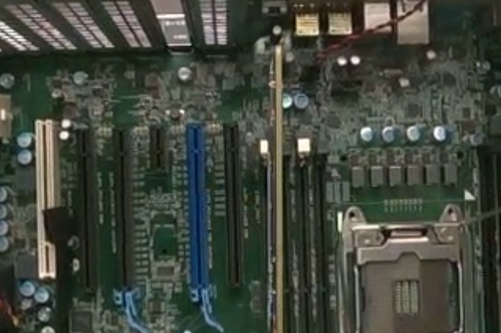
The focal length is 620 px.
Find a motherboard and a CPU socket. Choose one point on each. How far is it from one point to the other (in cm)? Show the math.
Motherboard: at (415, 258), depth ≈ 34.6 cm
CPU socket: at (407, 302), depth ≈ 34.6 cm
Gap in the image plane ≈ 2.5 cm
Depth gap = 34.6 − 34.6 = 0.0 cm
Total distance = √(gap in the image plane² + depth gap²) = √(2.5² + 0.0²) = 2.5 cm
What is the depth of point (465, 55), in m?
0.35
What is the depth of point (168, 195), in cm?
34.7
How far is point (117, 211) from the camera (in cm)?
34.3
